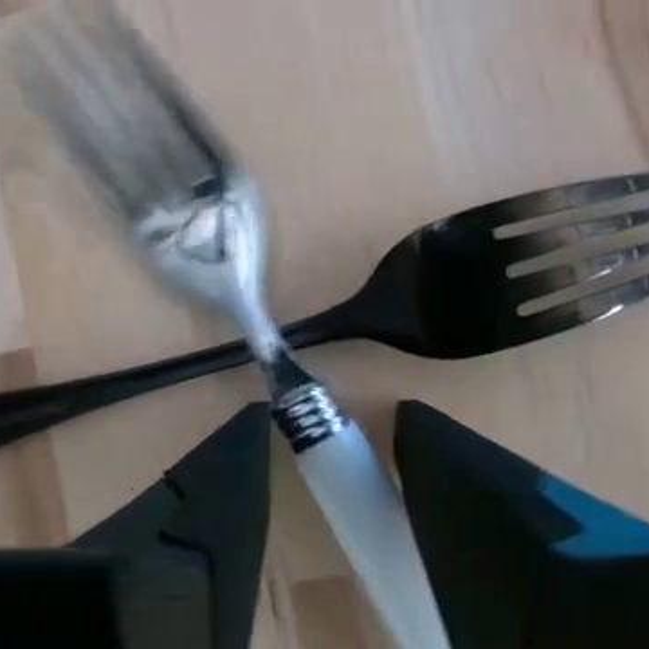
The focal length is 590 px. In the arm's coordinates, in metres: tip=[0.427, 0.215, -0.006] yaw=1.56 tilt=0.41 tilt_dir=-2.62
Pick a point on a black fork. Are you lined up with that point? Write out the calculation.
Black fork: pixel (116, 397)
Spot straight below the gripper: (345, 424)
Offset right in the picture ~ -0.043 m
Offset up in the picture ~ 0.005 m
Picture right, in the arm's axes = (cos(yaw), sin(yaw)) = (cos(1.56), sin(1.56)) = (0.011, 1.000)
Picture up, in the arm's axes = (-sin(yaw), cos(yaw)) = (-1.000, 0.011)
Move = offset right * picture right + offset up * picture up = -0.043 * (0.011, 1.000) + 0.005 * (-1.000, 0.011) = (-0.005, -0.043) m
Target = tip + move = (0.427, 0.215) + (-0.005, -0.043) = (0.422, 0.172) m
Distance to move = sqrt((-0.005)**2 + (-0.043)**2) = 0.043 m
Lined up (within 0.02 m)? 0.043 >= 0.02, so no
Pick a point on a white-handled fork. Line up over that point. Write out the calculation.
White-handled fork: pixel (334, 478)
Spot straight below the gripper: (345, 424)
Offset right in the picture ~ 0.000 m
Offset up in the picture ~ -0.006 m
Picture right, in the arm's axes = (cos(yaw), sin(yaw)) = (cos(1.56), sin(1.56)) = (0.011, 1.000)
Picture up, in the arm's axes = (-sin(yaw), cos(yaw)) = (-1.000, 0.011)
Move = offset right * picture right + offset up * picture up = 0.000 * (0.011, 1.000) + (-0.006) * (-1.000, 0.011) = (0.006, 0.000) m
Target = tip + move = (0.427, 0.215) + (0.006, 0.000) = (0.433, 0.215) m
Distance to move = sqrt(0.006**2 + 0.000**2) = 0.006 m
Lined up before moving (within 0.02 m)? 0.006 < 0.02, so yes
